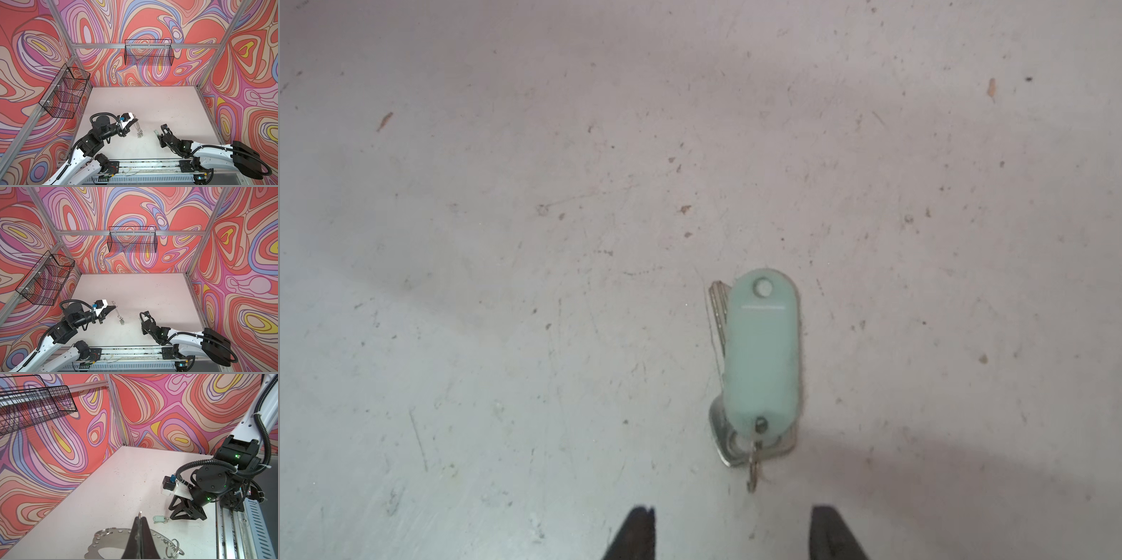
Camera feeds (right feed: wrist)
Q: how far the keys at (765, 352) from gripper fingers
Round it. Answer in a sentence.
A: The distance from the fingertips to the keys at (765, 352) is 6 centimeters.
